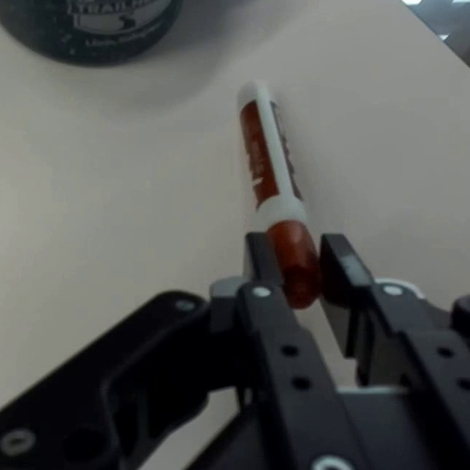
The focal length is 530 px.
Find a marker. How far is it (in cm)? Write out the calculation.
Pixel: (281, 208)
Edge pixels: (257, 200), (298, 189)
Apparent span = √((298 − 257)² + (200 − 189)²) = 42 px
True span ≈ 1.6 cm
Depth = focal length × true span ÷ apparent span = 530 × 1.6 ÷ 42 = 20.2 cm
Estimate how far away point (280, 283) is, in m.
0.14
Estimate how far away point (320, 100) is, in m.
0.27
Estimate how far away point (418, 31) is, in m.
0.29
